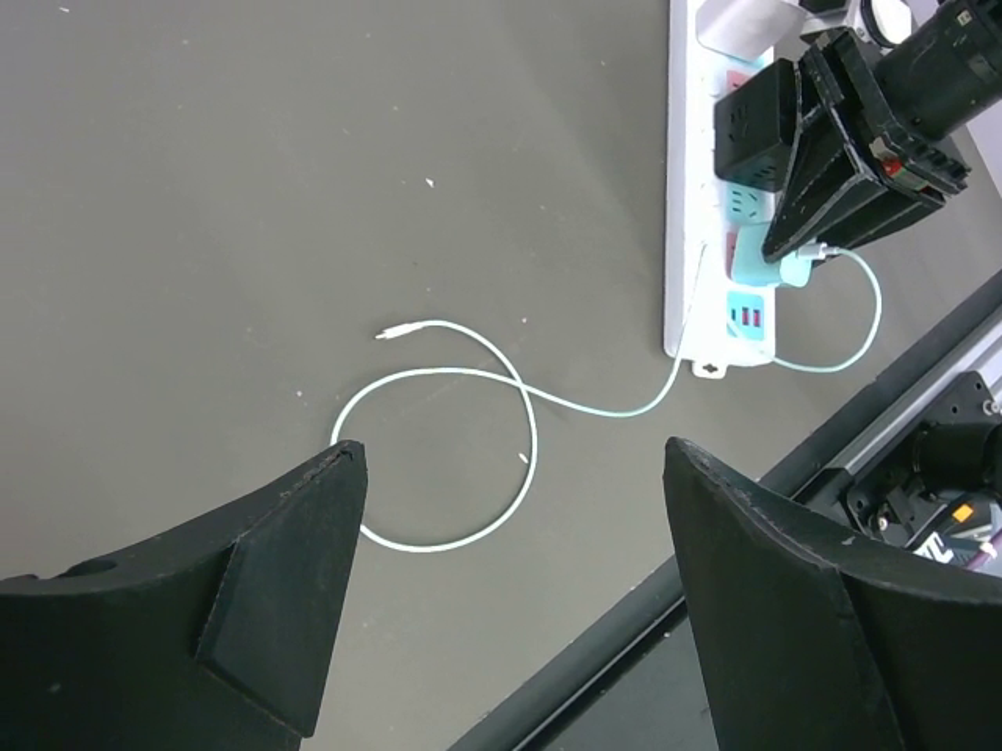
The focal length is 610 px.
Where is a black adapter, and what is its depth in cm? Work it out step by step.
Pixel: (752, 133)
Edges: (756, 75), (756, 188)
Span in pixels = 188 - 75 = 113 px
Real span: about 7.2 cm
Depth = focal length * real span / span in pixels = 610 * 7.2 / 113 = 38.9 cm
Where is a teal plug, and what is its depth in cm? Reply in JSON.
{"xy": [792, 266], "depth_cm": 39.1}
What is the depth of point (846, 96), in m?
0.341
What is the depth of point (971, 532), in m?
0.499
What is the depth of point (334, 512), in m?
0.124
